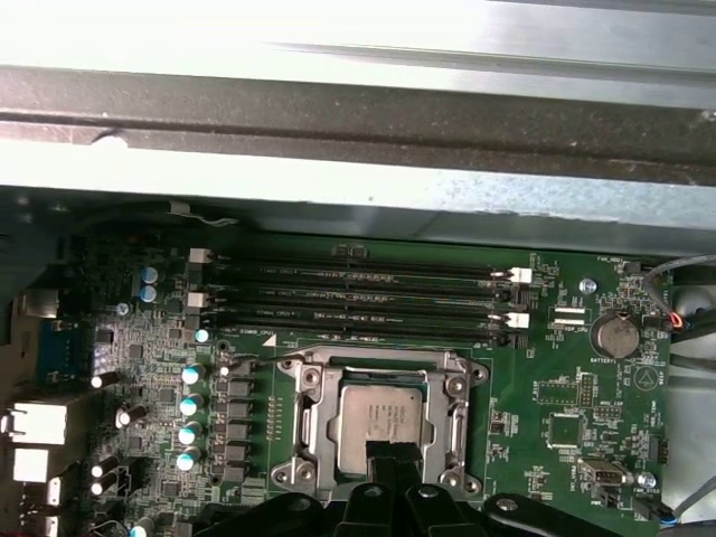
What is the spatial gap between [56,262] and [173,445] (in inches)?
4.04

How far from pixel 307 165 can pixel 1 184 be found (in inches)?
1.93

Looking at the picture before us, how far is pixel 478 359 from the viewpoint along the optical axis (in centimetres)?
21.8

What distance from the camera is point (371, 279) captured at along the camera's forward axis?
0.216 meters

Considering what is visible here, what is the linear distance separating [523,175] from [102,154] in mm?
66

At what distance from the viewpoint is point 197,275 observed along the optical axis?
0.657 feet

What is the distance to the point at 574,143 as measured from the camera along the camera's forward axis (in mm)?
68

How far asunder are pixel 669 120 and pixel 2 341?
9.21 inches

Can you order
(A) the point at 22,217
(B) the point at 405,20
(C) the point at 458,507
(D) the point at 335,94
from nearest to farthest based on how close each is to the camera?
1. (D) the point at 335,94
2. (C) the point at 458,507
3. (A) the point at 22,217
4. (B) the point at 405,20

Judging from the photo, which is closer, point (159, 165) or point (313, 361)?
point (159, 165)

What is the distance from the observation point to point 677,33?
0.240 m

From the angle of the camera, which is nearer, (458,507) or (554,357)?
(458,507)

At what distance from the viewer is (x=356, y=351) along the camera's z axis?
0.216m

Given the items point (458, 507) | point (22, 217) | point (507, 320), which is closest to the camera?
point (458, 507)

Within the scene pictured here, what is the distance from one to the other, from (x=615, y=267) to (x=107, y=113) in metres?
0.226

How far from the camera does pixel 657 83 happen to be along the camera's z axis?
0.241 meters

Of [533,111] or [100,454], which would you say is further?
[100,454]

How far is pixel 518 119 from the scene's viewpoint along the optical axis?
6.8 centimetres

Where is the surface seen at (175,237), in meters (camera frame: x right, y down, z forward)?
(-0.090, -0.018, 0.217)

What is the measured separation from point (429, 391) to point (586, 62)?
0.649 ft

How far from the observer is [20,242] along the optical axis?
156mm

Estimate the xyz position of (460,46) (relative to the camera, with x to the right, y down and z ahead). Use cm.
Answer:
(5.6, -12.4, 23.9)

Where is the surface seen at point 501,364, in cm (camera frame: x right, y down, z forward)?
(7.1, 4.4, 21.8)
